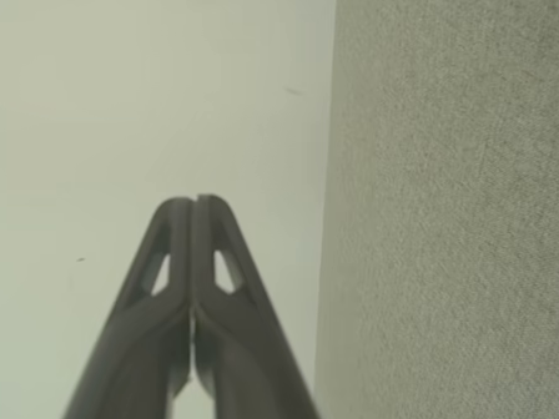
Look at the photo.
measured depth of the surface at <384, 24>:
33cm
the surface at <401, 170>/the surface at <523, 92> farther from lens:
the surface at <401, 170>
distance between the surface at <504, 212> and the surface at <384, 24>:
15cm
